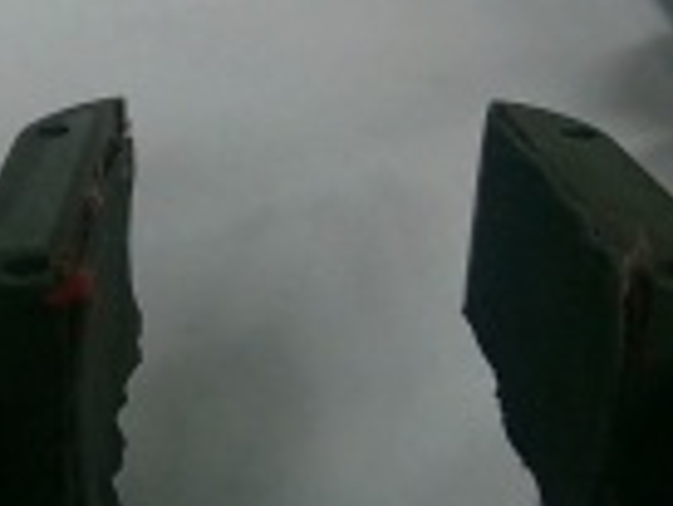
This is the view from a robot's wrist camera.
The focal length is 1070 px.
Query: What's the range from the camera to the spot at pixel (248, 208)?
A. 0.087 metres
B. 0.144 metres
Result: B
Query: How far off is the spot at pixel (282, 144) from whoever took this picture?
A. 0.149 metres
B. 0.212 metres
C. 0.105 metres
Result: A
Query: What's the distance between the spot at pixel (228, 179) and the spot at pixel (316, 7)?
A. 0.068 metres
B. 0.033 metres
Result: B
Query: What's the depth to the spot at pixel (56, 302)?
A. 0.072 metres
B. 0.159 metres
C. 0.347 metres
D. 0.033 metres
Result: A
Query: Tell me if the spot at pixel (410, 439) is beyond 0.24 metres from the camera.
A. No
B. Yes
Result: A
Query: Need depth of the spot at pixel (316, 7) from the camera.
A. 0.341 metres
B. 0.160 metres
Result: B
Query: The spot at pixel (282, 144) is how far from the spot at pixel (56, 302)?
A. 0.080 metres
B. 0.196 metres
C. 0.307 metres
D. 0.125 metres
Result: A
